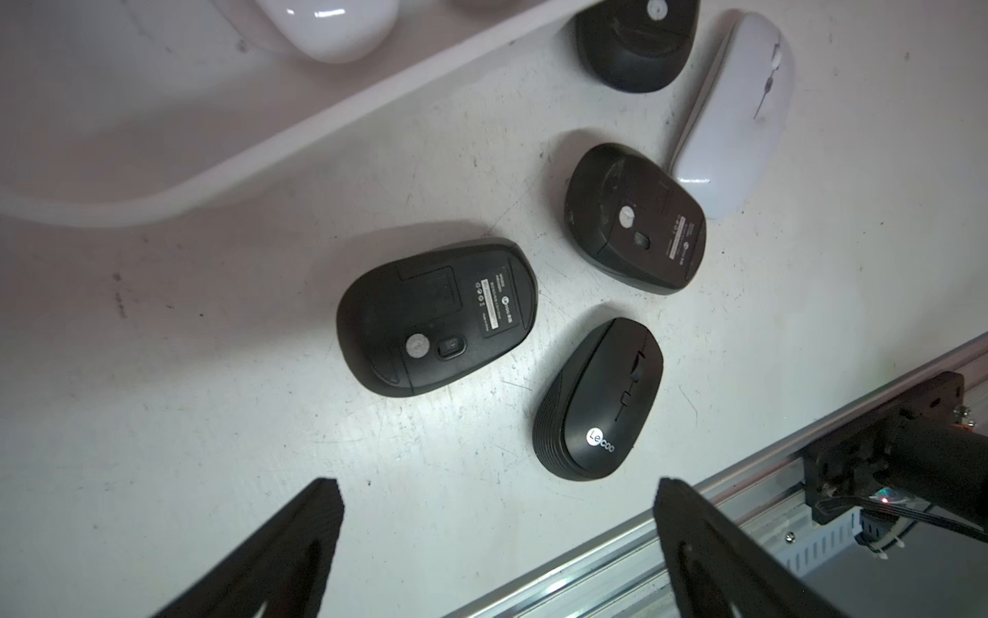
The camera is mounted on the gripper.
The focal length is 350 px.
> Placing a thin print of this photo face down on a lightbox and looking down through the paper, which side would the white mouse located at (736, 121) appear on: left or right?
left
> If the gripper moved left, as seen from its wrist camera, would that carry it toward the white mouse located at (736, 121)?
no
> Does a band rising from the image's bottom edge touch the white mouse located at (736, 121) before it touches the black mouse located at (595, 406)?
no
